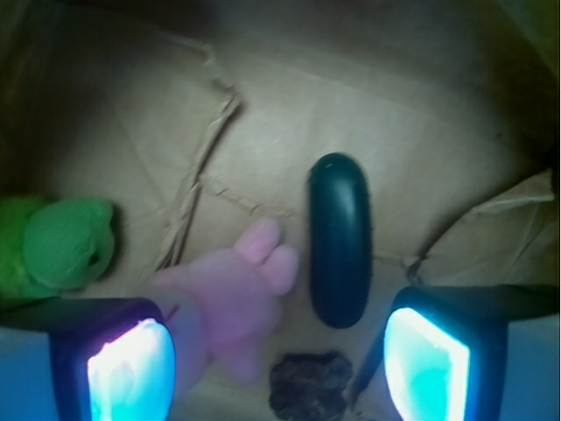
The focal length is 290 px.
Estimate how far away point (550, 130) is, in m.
0.119
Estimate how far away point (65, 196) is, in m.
0.134
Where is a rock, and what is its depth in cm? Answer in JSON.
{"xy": [309, 384], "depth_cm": 12.3}
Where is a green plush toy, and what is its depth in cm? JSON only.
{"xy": [53, 246], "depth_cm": 10.3}
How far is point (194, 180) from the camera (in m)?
0.128
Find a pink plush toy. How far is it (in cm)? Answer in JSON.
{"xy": [229, 307], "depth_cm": 10.2}
